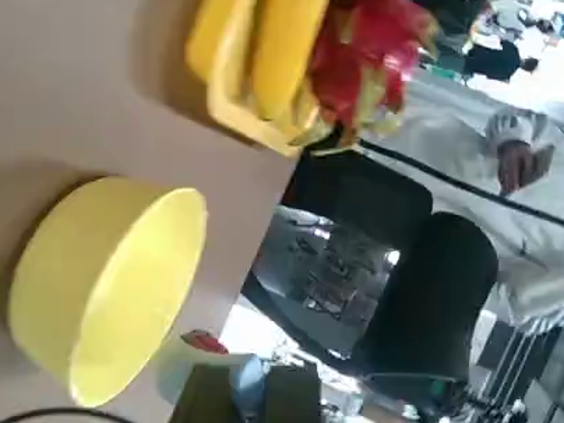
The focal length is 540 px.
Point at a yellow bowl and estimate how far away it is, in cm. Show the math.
Location: (109, 263)
Opposite edges: (54, 375), (149, 185)
Size in pixels = sqrt((149 - 54)^2 + (375 - 185)^2) = 212 px
Actual size: about 9.4 cm
Distance from the camera = focal length * actual size / size in pixels = 540 * 9.4 / 212 = 23.9 cm
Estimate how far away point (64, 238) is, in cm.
23.4
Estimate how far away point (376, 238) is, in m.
1.22
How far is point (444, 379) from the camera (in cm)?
116.2
